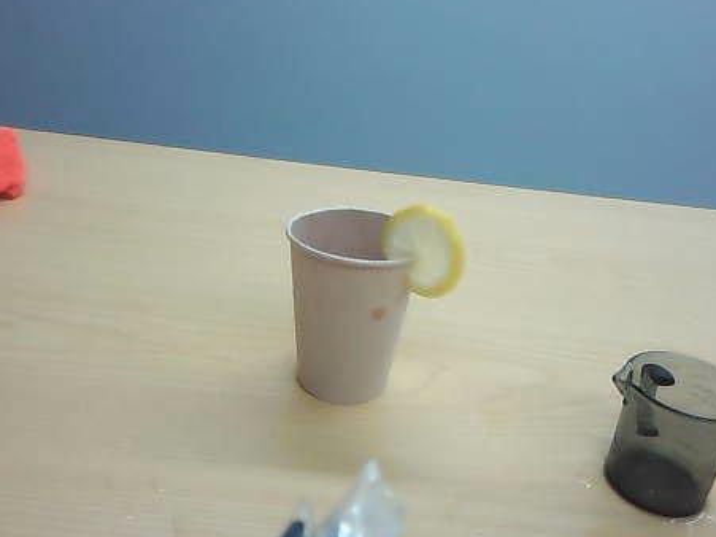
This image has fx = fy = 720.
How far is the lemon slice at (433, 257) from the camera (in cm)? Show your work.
True size ≈ 4.7 cm
Opposite edges: (400, 210), (454, 287)
Size in pixels = √((454 − 400)² + (287 − 210)²) = 94 px
Distance from the camera = focal length × true size ÷ size in pixels = 720 × 4.7 ÷ 94 = 36.0 cm
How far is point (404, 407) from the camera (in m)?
0.407
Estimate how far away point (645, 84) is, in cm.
74.3
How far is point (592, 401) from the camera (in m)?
0.436
